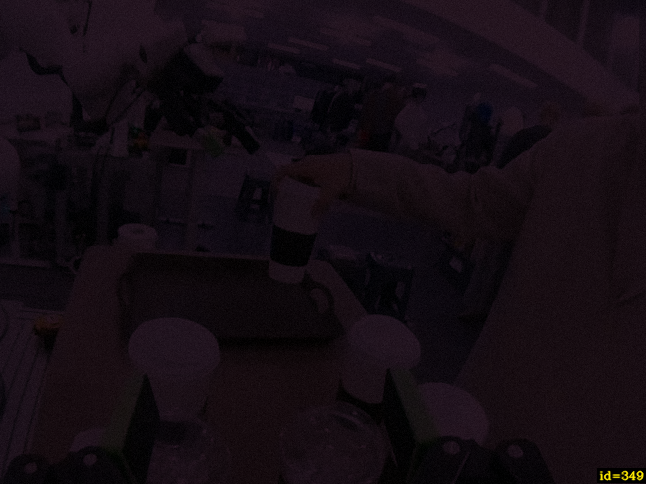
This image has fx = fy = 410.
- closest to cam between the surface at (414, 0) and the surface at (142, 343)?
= surface at (142, 343)
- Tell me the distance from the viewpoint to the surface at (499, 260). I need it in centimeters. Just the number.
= 271
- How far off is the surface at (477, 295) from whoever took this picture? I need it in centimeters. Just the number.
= 284
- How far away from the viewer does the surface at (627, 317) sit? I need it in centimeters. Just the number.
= 42
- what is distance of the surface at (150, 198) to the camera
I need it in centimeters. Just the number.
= 262
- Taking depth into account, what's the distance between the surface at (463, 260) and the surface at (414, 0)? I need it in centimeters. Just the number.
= 280
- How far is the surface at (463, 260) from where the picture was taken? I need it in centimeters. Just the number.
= 347
